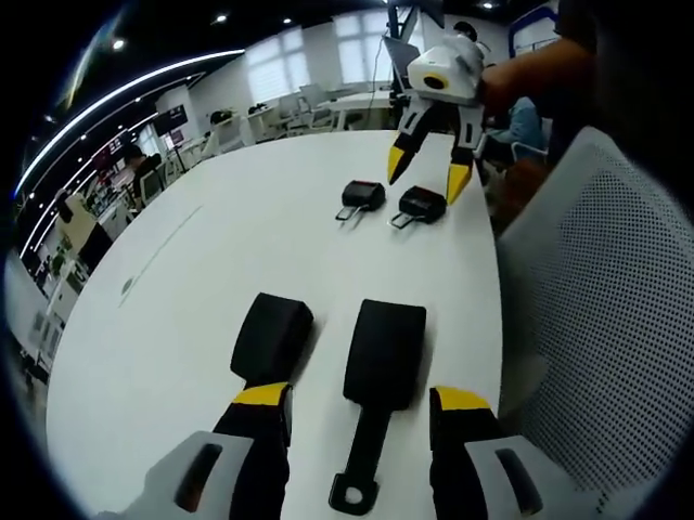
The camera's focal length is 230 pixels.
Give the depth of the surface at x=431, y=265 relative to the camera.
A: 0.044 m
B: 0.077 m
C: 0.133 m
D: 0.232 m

D

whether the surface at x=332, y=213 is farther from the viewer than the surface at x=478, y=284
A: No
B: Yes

B

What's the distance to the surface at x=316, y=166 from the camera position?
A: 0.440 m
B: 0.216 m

A

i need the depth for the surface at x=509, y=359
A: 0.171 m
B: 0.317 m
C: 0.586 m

A

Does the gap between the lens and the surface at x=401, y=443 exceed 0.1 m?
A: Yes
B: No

A

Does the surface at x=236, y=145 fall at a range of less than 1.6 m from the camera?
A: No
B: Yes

A

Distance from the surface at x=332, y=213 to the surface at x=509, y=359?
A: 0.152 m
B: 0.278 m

B

